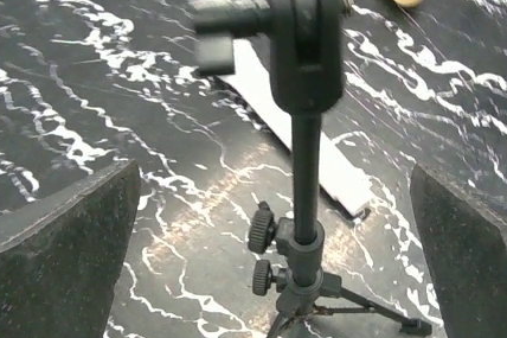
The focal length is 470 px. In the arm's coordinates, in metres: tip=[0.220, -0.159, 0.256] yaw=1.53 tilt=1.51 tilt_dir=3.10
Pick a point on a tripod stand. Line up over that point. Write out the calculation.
Tripod stand: at (307, 125)
Going straight down, the gripper lands at: (274, 173)
Error right in the picture ~ 0.011 m
Error up in the picture ~ 0.006 m
Picture right, in the arm's axes = (cos(yaw), sin(yaw)) = (cos(1.53), sin(1.53)) = (0.041, 0.999)
Picture up, in the arm's axes = (-sin(yaw), cos(yaw)) = (-0.999, 0.041)
Move = error right * picture right + error up * picture up = 0.011 * (0.041, 0.999) + 0.006 * (-0.999, 0.041) = (-0.006, 0.011) m
New position = tip + move = (0.220, -0.159) + (-0.006, 0.011) = (0.214, -0.148) m
Distance to move = sqrt((-0.006)**2 + 0.011**2) = 0.013 m
Lined up to begin with (within 0.02 m)? 0.013 < 0.02, so yes
